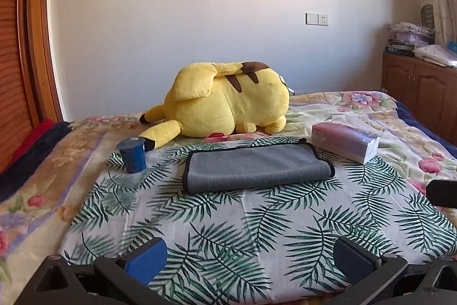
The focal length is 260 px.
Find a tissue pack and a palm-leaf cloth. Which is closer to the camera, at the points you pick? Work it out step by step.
Tissue pack: at (347, 140), depth ≈ 56.0 cm
Palm-leaf cloth: at (249, 227), depth ≈ 38.7 cm
Compare the depths: 38.7 < 56.0
Closer: palm-leaf cloth
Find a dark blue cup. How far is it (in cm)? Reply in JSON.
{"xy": [131, 155], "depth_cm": 51.2}
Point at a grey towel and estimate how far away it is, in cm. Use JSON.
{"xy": [255, 166], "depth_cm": 53.4}
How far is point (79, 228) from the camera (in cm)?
37.2
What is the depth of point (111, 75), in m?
1.493
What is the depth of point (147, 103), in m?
1.654
